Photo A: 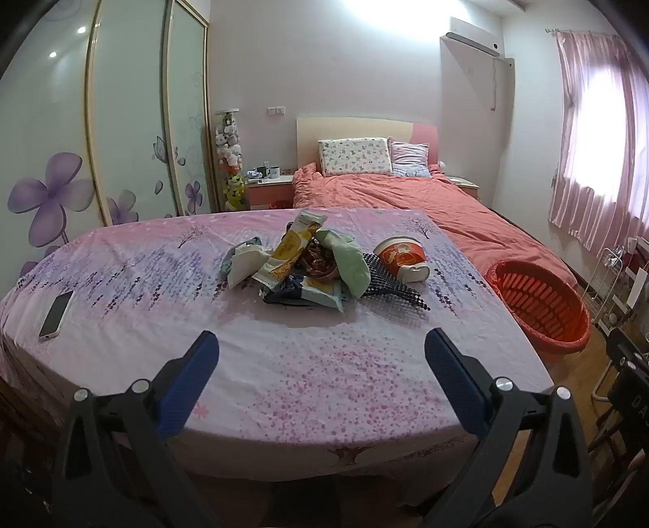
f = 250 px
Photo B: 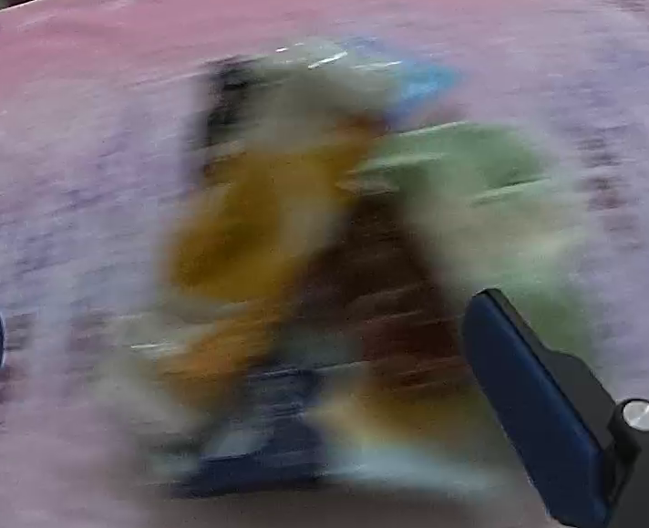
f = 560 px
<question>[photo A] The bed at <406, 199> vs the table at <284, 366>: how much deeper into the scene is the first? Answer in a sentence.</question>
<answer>Depth-wise, the bed at <406, 199> exceeds the table at <284, 366> by 4.5 feet.</answer>
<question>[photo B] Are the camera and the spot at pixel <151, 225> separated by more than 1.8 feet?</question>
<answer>no</answer>
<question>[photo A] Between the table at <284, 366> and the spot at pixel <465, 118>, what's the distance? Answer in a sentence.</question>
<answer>The direct distance between the table at <284, 366> and the spot at pixel <465, 118> works out to 10.3 feet.</answer>
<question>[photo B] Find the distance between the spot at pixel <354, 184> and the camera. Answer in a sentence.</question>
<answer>The spot at pixel <354, 184> has a depth from the camera of 0.6 feet.</answer>
